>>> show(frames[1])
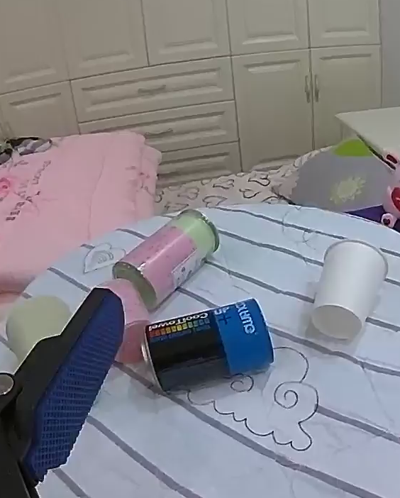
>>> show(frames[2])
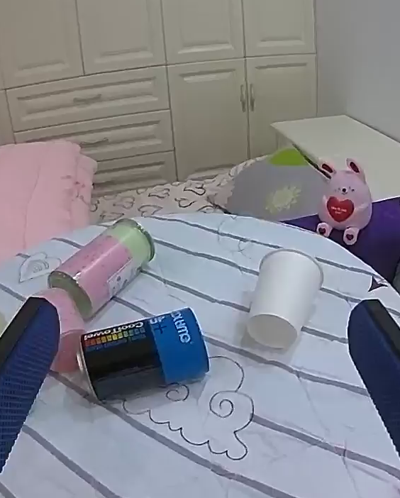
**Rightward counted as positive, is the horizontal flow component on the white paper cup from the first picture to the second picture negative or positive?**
Negative.

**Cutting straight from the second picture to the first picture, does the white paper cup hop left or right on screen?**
Right.

